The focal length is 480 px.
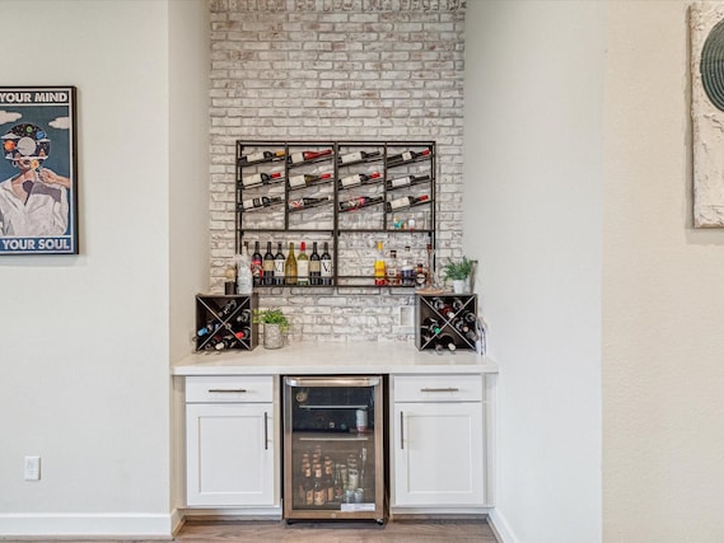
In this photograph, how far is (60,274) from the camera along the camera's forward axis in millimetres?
2434

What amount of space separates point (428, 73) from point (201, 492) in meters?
2.88

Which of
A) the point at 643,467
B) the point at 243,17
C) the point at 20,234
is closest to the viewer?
the point at 643,467

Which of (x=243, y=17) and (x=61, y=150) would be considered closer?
(x=61, y=150)

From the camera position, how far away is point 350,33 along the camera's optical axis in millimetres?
3167

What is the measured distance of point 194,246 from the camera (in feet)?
9.34

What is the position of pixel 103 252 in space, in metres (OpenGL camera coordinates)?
(-1.33, 0.10, -2.44)

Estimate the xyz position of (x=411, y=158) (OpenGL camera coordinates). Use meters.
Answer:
(0.33, 0.75, -3.15)

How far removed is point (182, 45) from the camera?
2639 millimetres

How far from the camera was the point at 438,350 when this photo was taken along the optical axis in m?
2.88

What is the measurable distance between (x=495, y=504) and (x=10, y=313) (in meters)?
2.72

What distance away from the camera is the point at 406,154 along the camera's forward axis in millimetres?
3146

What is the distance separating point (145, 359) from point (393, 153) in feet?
6.42

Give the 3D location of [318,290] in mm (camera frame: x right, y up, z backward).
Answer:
(-292, -128, -3204)

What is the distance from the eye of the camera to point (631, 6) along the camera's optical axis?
1436 millimetres

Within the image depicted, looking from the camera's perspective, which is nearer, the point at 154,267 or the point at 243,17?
the point at 154,267

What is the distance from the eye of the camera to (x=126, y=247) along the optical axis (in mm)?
2442

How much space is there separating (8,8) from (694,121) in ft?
10.1

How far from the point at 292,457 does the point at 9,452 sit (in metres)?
1.45

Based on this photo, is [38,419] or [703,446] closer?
[703,446]

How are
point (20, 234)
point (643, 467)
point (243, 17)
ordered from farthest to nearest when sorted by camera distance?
1. point (243, 17)
2. point (20, 234)
3. point (643, 467)

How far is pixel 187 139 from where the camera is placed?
2.73m

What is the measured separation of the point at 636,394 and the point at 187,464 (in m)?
2.15
